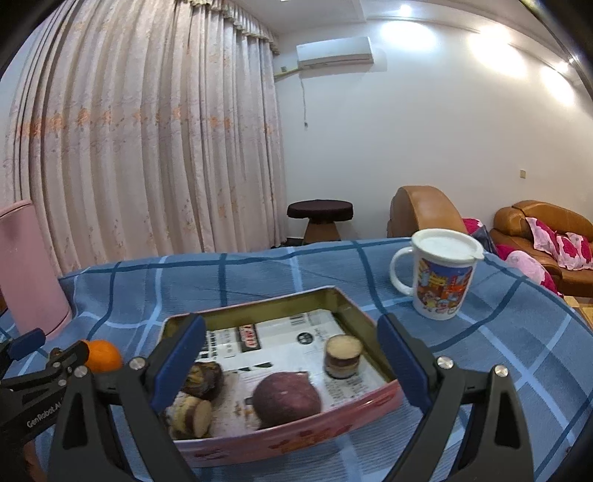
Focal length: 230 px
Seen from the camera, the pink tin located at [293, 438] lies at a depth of 0.110 m.
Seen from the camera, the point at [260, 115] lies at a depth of 1.924 m.
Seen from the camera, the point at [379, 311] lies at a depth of 0.278 m.
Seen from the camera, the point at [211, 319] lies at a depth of 0.233 m.
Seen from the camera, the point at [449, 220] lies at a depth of 0.954 m.
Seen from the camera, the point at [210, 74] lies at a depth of 1.251 m.
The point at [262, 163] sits 2.086 m from the camera.
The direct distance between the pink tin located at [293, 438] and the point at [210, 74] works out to 1.971 m.
